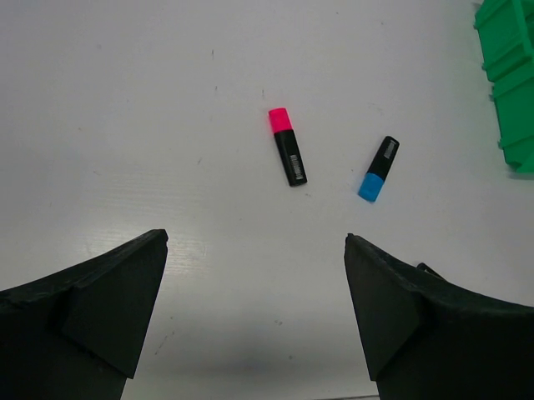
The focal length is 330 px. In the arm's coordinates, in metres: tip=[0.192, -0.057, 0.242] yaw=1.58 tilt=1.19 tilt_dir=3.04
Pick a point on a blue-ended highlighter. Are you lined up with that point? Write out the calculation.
Blue-ended highlighter: pixel (377, 172)
Where the gripper would land if lowered vertically: (207, 276)
Gap right in the picture ~ 0.216 m
Gap up in the picture ~ 0.141 m
Picture right, in the arm's axes = (cos(yaw), sin(yaw)) = (cos(1.58), sin(1.58)) = (-0.009, 1.000)
Picture up, in the arm's axes = (-sin(yaw), cos(yaw)) = (-1.000, -0.009)
Move = gap right * picture right + gap up * picture up = 0.216 * (-0.009, 1.000) + 0.141 * (-1.000, -0.009) = (-0.143, 0.215) m
Target = tip + move = (0.192, -0.057) + (-0.143, 0.215) = (0.049, 0.158) m
Length of the move = sqrt((-0.143)**2 + 0.215**2) = 0.258 m
Lined up (within 0.02 m)? 0.258 >= 0.02, so no
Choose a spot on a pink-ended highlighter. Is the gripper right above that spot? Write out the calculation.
Pink-ended highlighter: pixel (282, 129)
Where the gripper would land if lowered vertically: (207, 276)
Gap right in the picture ~ 0.083 m
Gap up in the picture ~ 0.185 m
Picture right, in the arm's axes = (cos(yaw), sin(yaw)) = (cos(1.58), sin(1.58)) = (-0.009, 1.000)
Picture up, in the arm's axes = (-sin(yaw), cos(yaw)) = (-1.000, -0.009)
Move = gap right * picture right + gap up * picture up = 0.083 * (-0.009, 1.000) + 0.185 * (-1.000, -0.009) = (-0.186, 0.081) m
Target = tip + move = (0.192, -0.057) + (-0.186, 0.081) = (0.006, 0.024) m
Length of the move = sqrt((-0.186)**2 + 0.081**2) = 0.203 m
Lined up (within 0.02 m)? 0.203 >= 0.02, so no
